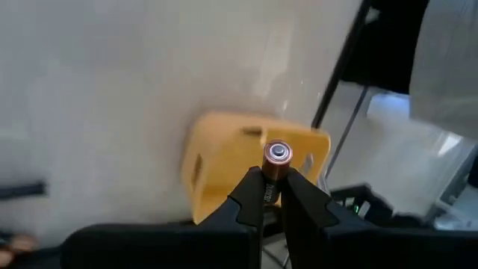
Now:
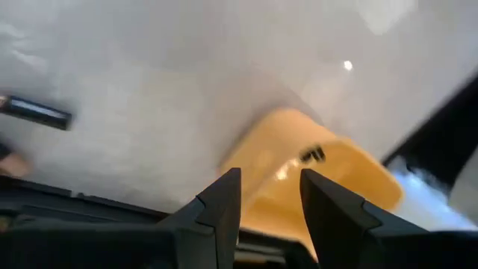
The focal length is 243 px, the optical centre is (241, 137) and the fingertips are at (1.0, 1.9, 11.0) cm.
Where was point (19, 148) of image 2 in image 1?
[18, 227]
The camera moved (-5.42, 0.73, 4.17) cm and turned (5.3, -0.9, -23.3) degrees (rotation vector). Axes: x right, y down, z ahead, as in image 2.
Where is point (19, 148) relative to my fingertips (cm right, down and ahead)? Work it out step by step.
In image 1: (18, 227)
Lens distortion: small
With the camera's turn undone = (18, 227) rotated by (-5.3, 0.9, 23.3) degrees = (-2, 154)
Disparity in x = -2 - 19 = -21 px
Pixels from centre = -2 - 241 = -243 px
Depth = (focal length * move right - pixels from centre * move ahead) / disparity = (243 * (-5.42) - (-243) * 4.17) / (-21) = (-1317.06 - (-1013.31)) / (-21) = -303.75 / (-21) = 14.5 cm
Right of the camera ~ -13.4 cm
Down from the camera ~ 0.7 cm
Offset = (right, down, depth) - fingertips = (-13.4, 0.7, 14.5) - (1.0, 1.9, 11.0) = (-14.4, -1.2, 3.5) cm
Between the fingers? no
